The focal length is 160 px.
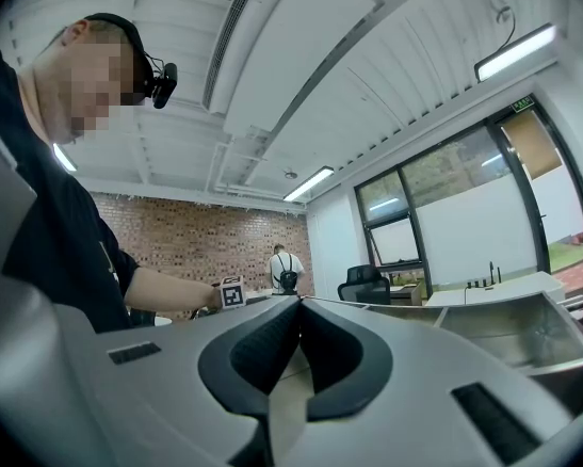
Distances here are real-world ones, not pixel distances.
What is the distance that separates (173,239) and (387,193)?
378.5 cm

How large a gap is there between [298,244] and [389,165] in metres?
2.376

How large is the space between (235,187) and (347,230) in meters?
2.218

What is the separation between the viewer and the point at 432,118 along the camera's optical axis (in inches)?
51.62

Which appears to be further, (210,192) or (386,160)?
(210,192)

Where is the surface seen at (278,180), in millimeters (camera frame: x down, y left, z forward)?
(-1032, 260, 3047)

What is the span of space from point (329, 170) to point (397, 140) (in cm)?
111.5

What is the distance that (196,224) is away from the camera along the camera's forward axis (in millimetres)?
2813

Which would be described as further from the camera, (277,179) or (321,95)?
(277,179)

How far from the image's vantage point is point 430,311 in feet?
0.857

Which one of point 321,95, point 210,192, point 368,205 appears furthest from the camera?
point 210,192

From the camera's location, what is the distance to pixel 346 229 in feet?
8.967

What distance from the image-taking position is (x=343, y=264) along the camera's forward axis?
2.759m

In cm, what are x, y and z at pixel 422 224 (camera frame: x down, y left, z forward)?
(-10.0, -187.8, 188.8)

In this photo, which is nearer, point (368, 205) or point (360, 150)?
point (360, 150)

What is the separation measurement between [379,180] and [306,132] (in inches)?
59.39

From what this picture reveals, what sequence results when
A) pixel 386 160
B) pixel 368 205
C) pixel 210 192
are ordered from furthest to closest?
pixel 210 192 > pixel 368 205 > pixel 386 160

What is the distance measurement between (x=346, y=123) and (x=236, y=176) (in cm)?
207.6

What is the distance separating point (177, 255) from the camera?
2.549m

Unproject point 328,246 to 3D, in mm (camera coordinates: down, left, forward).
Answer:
(268, -729, 3101)

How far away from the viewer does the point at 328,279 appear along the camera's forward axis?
3049 mm

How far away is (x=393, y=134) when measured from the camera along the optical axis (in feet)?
5.973

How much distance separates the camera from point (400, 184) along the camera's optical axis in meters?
2.134
